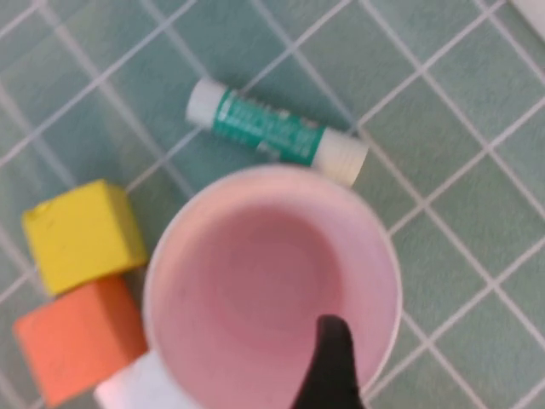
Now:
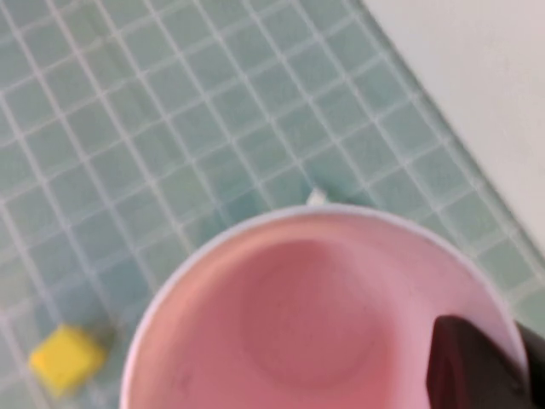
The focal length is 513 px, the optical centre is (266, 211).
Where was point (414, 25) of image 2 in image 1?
out of view
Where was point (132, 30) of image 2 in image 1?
out of view
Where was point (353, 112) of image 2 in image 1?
out of view
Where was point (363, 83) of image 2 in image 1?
out of view
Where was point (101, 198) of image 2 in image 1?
out of view
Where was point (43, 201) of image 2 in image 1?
out of view
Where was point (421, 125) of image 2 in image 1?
out of view
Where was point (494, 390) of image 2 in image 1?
on the gripper
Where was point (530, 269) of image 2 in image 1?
out of view
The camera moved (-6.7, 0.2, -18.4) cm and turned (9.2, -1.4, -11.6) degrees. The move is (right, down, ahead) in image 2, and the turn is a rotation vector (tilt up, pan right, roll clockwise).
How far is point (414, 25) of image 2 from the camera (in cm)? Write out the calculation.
In image 1: out of view, so can't triangulate
Estimated depth ≈ 45.6 cm
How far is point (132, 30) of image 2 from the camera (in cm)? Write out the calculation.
In image 1: out of view, so can't triangulate
Estimated depth ≈ 49.2 cm
